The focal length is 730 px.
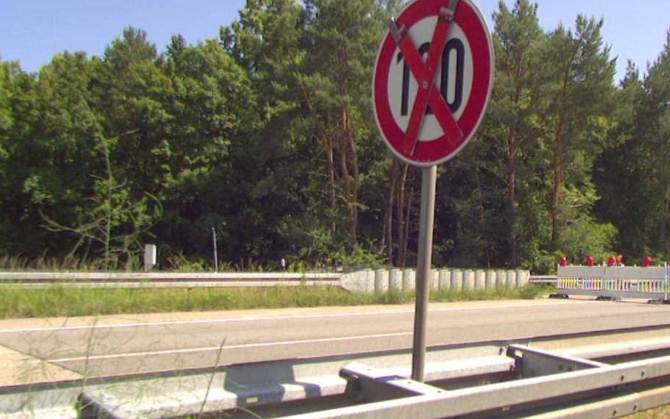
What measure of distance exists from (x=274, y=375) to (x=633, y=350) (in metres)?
3.22

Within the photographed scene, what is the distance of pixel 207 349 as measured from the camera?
343 inches

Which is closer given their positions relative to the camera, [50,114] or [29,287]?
[29,287]

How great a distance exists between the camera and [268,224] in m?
39.1

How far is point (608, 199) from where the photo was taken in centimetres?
4748

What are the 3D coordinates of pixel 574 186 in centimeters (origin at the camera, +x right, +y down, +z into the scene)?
(1543, -144, 4635)

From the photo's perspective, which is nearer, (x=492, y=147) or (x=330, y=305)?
(x=330, y=305)

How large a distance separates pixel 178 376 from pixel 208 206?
104 ft

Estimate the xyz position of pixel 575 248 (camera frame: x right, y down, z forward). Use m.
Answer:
(13.75, 2.20, 40.98)

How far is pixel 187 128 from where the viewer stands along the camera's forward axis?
37631mm

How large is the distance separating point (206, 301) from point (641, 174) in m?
41.5

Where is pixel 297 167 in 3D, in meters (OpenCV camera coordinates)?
(-1.76, -1.89, 34.83)

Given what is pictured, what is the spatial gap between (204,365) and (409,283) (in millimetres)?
13233

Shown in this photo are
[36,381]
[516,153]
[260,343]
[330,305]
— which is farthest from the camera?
[516,153]

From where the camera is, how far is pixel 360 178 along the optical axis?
41634 millimetres

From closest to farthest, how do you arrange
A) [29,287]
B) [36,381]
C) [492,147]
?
[36,381] → [29,287] → [492,147]

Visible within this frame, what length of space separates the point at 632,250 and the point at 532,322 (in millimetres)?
37409

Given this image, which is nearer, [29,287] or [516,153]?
[29,287]

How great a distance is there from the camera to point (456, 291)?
21.0m

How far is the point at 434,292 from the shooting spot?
66.9ft

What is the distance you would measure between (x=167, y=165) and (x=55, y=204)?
790 cm

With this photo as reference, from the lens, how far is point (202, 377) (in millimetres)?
6619

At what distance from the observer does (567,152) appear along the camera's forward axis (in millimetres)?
39926
